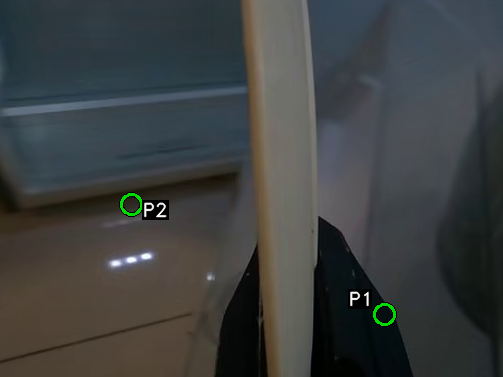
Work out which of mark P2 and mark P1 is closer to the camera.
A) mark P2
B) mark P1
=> B)
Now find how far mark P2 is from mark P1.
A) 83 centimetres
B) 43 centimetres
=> A)
